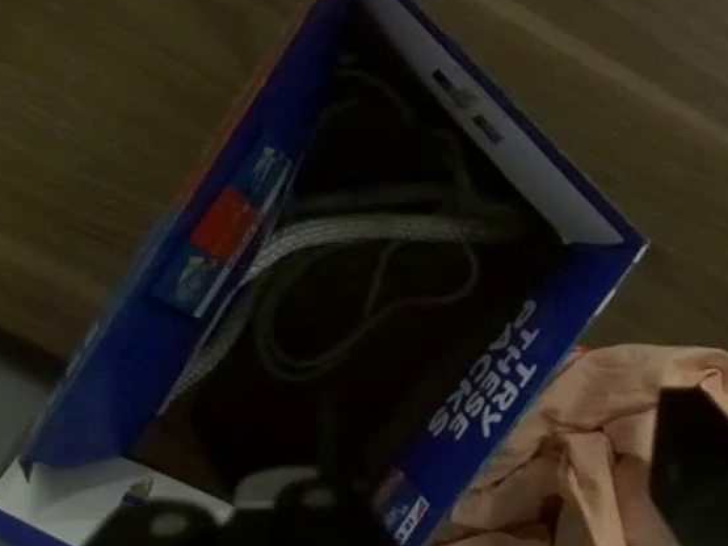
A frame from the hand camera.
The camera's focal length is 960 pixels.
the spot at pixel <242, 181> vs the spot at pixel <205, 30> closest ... The spot at pixel <242, 181>
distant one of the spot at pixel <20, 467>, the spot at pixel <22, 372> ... The spot at pixel <22, 372>
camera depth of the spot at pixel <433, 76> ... 16.5 inches
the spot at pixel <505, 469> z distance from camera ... 23.6 inches
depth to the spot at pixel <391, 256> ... 23.6 inches
